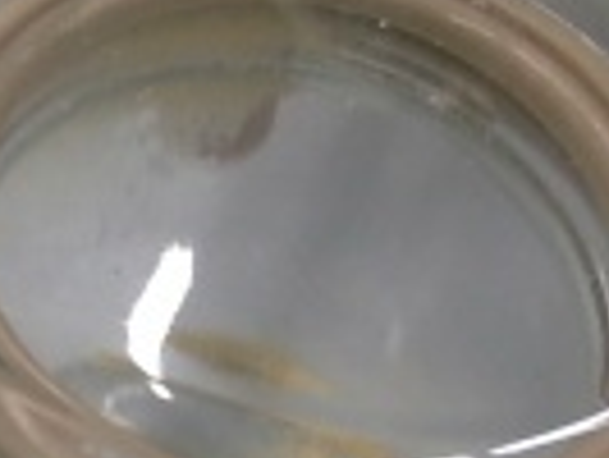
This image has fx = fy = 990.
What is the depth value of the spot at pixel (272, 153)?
The spot at pixel (272, 153) appears at a camera distance of 10.4 centimeters.
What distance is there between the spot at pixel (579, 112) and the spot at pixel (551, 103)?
The 3D distance between the spot at pixel (579, 112) and the spot at pixel (551, 103) comes to 0.3 centimeters.
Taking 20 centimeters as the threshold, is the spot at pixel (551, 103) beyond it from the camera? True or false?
false
